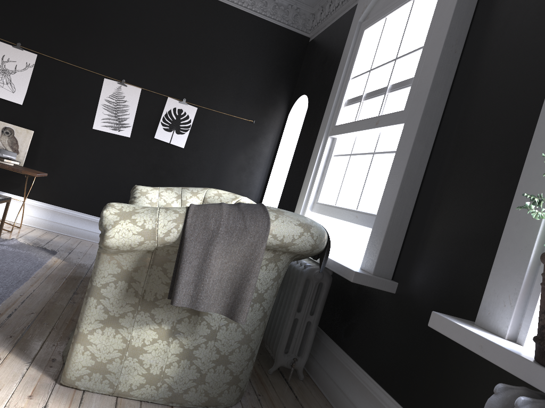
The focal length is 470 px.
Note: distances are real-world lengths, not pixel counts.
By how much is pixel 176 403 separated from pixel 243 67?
196 inches

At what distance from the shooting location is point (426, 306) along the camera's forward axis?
251cm

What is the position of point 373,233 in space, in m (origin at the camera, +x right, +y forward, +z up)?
(0.64, 2.98, -0.13)

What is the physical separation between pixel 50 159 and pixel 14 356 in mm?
4021

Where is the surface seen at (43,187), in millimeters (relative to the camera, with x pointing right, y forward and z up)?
(-2875, 5934, 323)

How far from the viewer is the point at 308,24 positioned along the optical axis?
6.53m

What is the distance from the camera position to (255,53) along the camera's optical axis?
6426 mm

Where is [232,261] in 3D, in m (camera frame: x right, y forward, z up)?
(-0.19, 2.21, -0.22)

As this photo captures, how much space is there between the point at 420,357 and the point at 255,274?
0.98 meters

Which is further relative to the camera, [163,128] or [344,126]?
[163,128]

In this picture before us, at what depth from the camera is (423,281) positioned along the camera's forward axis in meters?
2.59

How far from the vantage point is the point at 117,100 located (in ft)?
19.9

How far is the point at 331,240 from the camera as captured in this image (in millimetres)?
4633

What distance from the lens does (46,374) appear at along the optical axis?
2361 millimetres

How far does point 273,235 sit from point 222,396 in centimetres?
96

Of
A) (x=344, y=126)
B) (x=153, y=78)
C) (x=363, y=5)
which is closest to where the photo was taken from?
(x=344, y=126)

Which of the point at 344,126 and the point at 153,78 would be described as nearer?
the point at 344,126

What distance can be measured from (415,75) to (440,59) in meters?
0.29

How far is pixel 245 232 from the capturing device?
2.20 meters

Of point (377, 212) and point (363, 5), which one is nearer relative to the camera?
point (377, 212)

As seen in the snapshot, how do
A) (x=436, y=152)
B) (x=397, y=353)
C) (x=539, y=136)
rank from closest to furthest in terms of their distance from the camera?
(x=539, y=136) → (x=397, y=353) → (x=436, y=152)

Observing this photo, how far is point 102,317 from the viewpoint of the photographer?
229 cm

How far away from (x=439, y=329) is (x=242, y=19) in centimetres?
551
